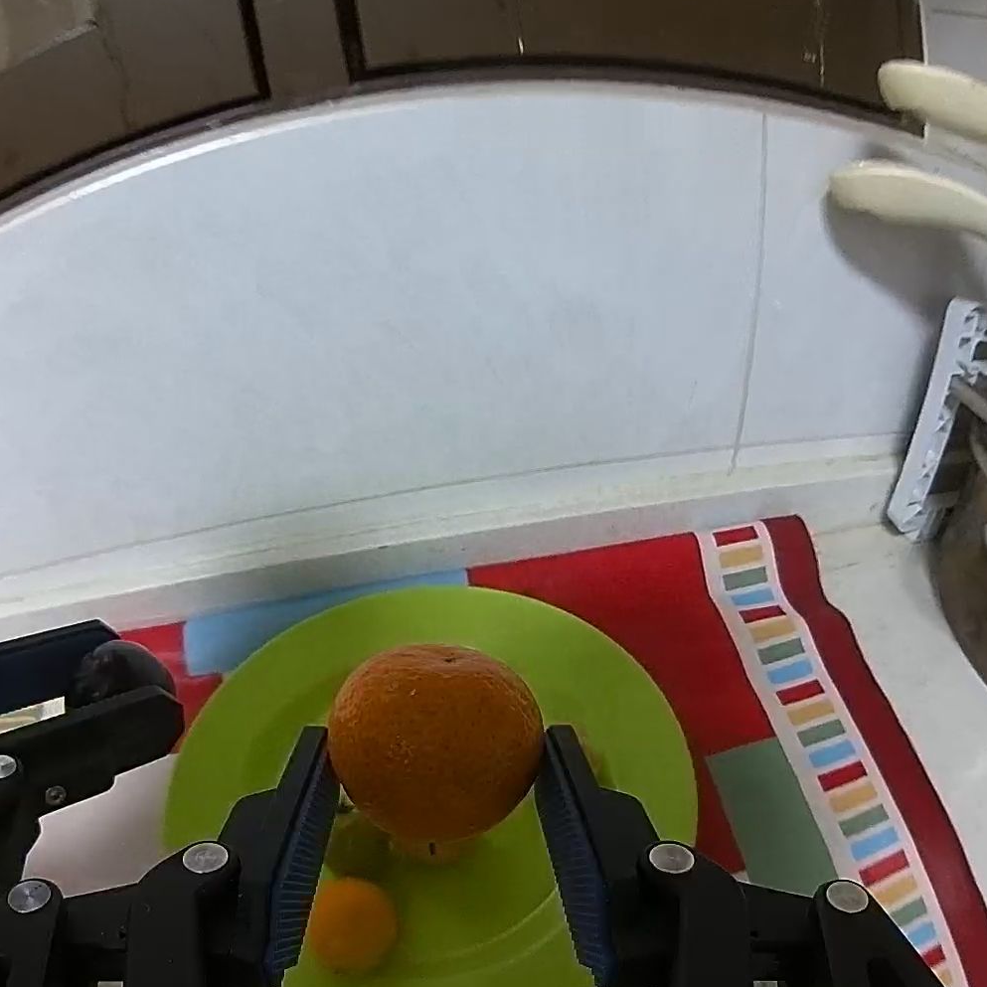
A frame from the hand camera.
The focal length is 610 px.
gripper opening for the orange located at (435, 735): 3.7 cm
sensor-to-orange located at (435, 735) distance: 9.7 cm
